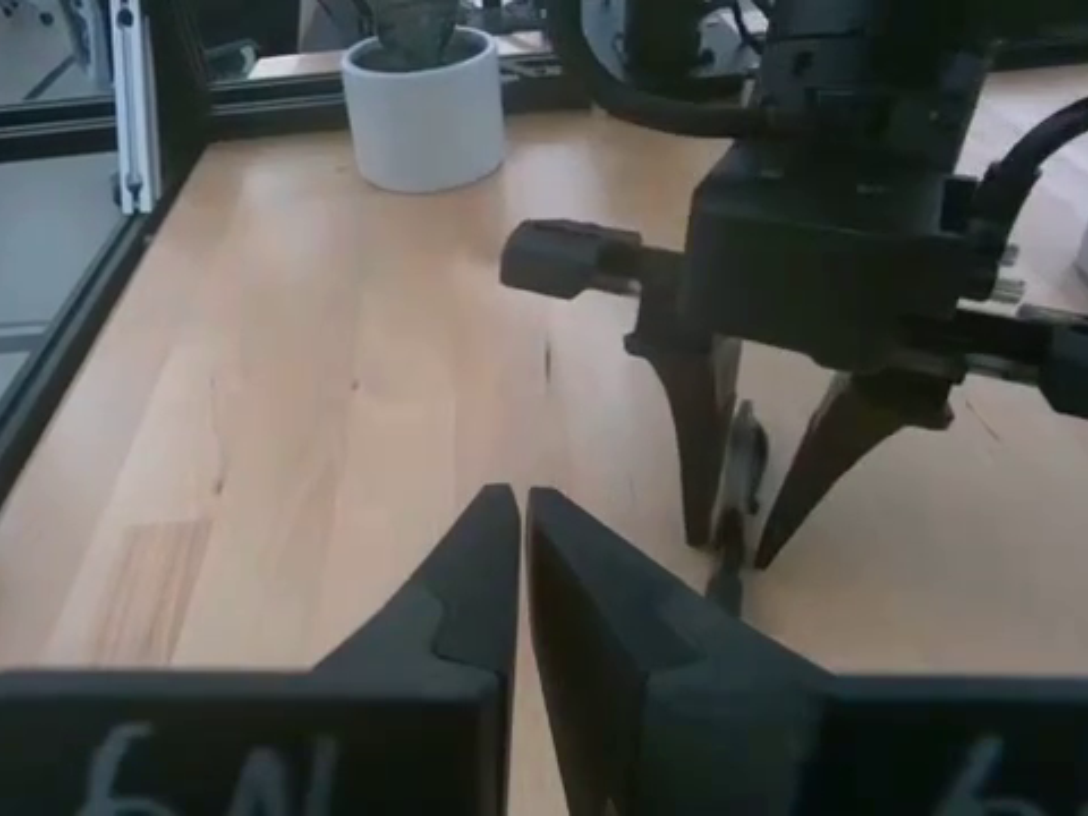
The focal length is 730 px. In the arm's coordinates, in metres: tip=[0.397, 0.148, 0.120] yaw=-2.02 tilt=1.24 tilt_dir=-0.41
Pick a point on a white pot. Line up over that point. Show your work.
White pot: at (422, 103)
Spot straight below the gripper: below the picture
Error right in the picture ≈ -0.038 m
Error up in the picture ≈ 0.385 m
Picture right, in the arm's axes = (cos(yaw), sin(yaw)) = (cos(-2.02), sin(-2.02)) = (-0.434, -0.901)
Picture up, in the arm's axes = (-sin(yaw), cos(yaw)) = (0.901, -0.434)
Move = error right × picture right + error up × picture up = -0.038 × (-0.434, -0.901) + 0.385 × (0.901, -0.434) = (0.363, -0.133) m
New position = tip + move = (0.397, 0.148) + (0.363, -0.133) = (0.760, 0.015) m
Length of the move = √(0.363² + (-0.133)²) = 0.387 m
Lined up to begin with (within 0.02 m)? 0.387 ≥ 0.02, so no
